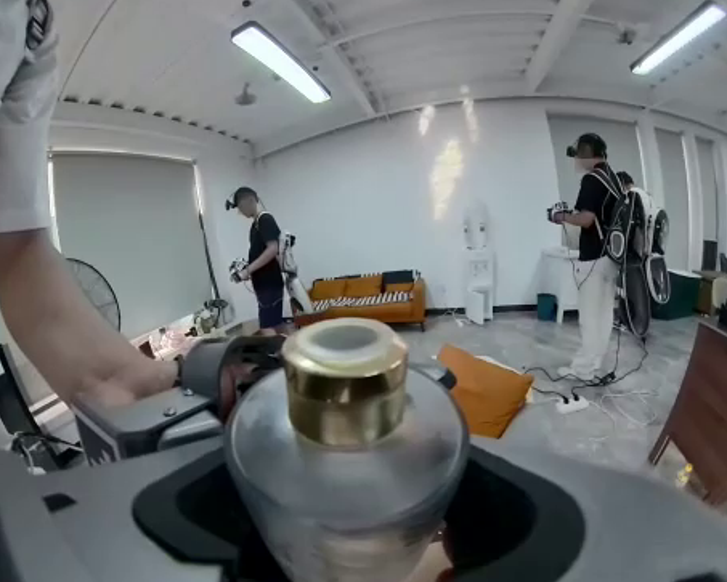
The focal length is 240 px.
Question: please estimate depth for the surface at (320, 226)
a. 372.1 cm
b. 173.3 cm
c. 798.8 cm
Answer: a

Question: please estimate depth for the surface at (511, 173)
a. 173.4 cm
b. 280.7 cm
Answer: b

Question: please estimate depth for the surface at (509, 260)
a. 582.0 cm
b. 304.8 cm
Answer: b

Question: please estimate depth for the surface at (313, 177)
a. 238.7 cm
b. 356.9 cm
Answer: b

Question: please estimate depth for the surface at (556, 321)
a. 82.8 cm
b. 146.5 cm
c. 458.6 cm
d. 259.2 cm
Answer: d

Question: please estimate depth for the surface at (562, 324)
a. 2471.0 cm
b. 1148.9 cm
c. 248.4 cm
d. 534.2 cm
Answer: c

